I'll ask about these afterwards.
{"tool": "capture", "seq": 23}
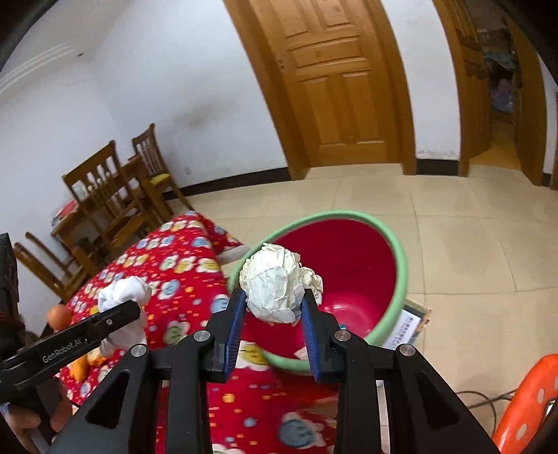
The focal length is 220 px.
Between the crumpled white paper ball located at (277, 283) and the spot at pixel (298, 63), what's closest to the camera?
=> The crumpled white paper ball located at (277, 283)
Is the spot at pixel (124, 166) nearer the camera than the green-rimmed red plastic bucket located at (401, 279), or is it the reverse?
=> The green-rimmed red plastic bucket located at (401, 279)
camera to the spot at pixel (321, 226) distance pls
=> ~35.0 cm
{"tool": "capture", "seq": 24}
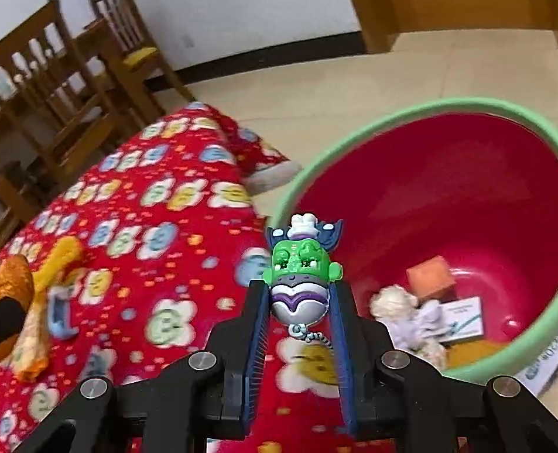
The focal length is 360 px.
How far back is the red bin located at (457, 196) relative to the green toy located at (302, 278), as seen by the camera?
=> ~22.4 cm
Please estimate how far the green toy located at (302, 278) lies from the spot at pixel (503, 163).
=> ~25.0 cm
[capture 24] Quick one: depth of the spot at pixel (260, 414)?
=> ~15.7 cm
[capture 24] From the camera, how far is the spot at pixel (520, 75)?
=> ~100.8 cm
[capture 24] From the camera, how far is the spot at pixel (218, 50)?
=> ~194.7 cm
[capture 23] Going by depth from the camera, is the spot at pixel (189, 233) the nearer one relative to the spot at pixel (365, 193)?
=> Yes
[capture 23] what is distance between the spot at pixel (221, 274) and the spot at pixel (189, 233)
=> ~14.7 cm
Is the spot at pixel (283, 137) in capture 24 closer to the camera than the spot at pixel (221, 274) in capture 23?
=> No
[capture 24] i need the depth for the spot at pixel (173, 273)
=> ~24.9 cm
